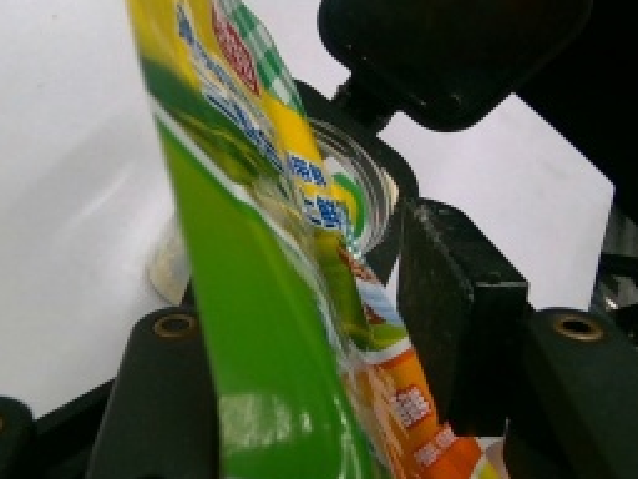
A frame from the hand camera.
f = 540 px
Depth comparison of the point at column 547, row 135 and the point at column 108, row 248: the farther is the point at column 547, row 135.
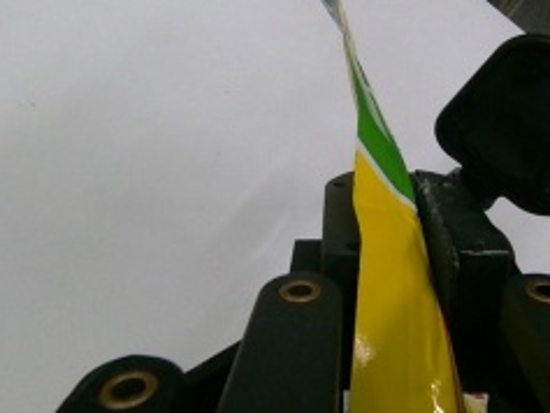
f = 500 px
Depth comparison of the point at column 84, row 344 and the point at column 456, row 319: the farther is the point at column 84, row 344.
